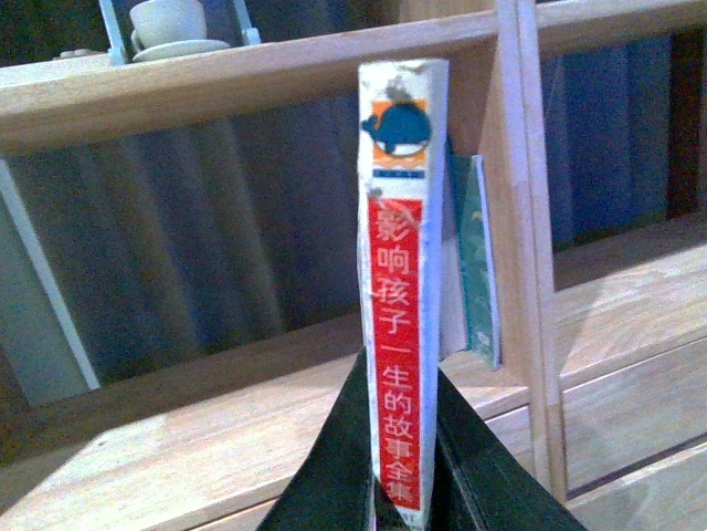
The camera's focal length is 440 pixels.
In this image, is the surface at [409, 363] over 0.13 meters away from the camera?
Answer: nope
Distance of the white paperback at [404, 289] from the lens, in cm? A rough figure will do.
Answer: 6 centimeters.
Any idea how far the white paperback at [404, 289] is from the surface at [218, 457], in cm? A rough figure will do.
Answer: That's roughly 43 centimeters.
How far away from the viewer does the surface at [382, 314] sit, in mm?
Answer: The camera is 60 millimeters from the surface at [382, 314].
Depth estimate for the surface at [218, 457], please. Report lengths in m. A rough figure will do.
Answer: The surface at [218, 457] sits about 0.43 meters away.
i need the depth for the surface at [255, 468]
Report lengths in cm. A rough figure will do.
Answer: 40 centimeters, roughly.
